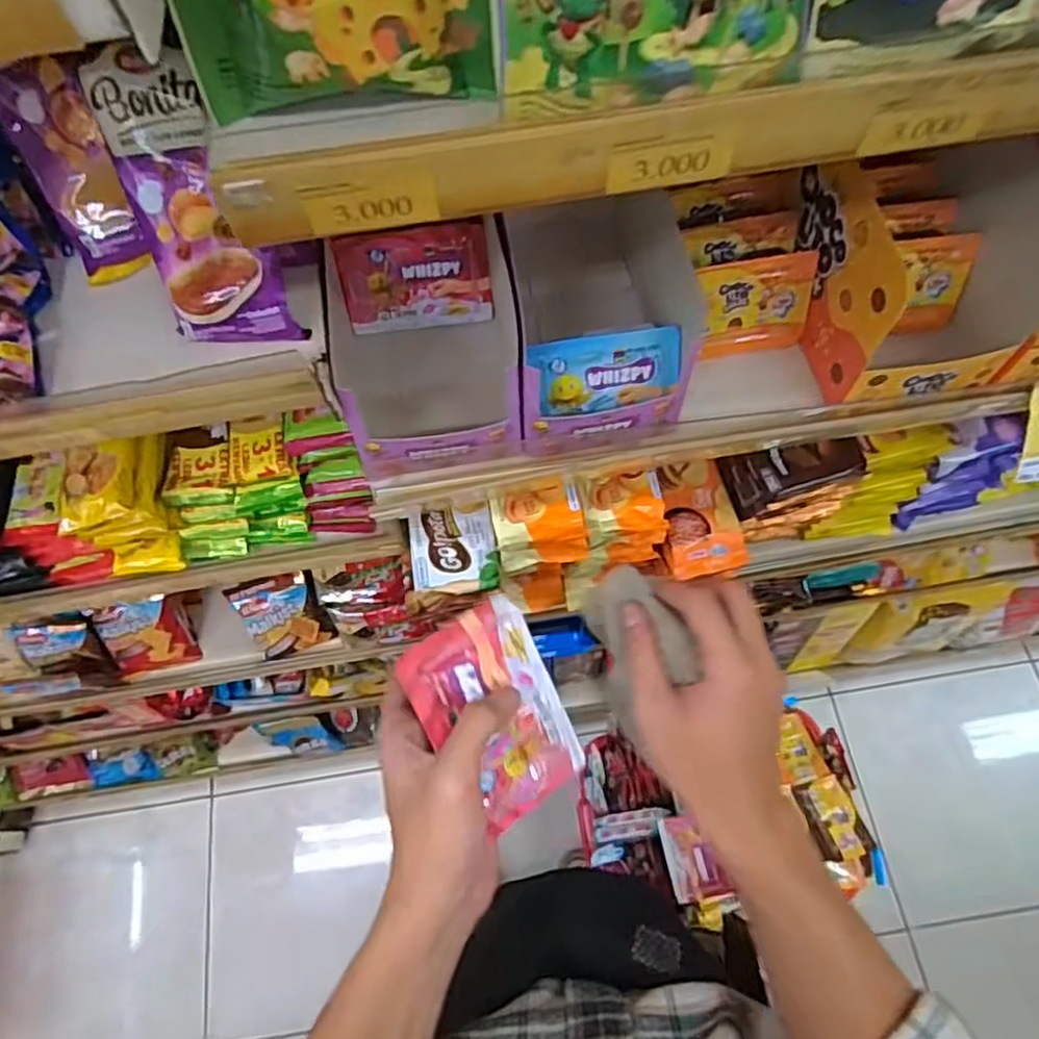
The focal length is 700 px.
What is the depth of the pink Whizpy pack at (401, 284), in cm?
52.1
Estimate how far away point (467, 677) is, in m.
0.358
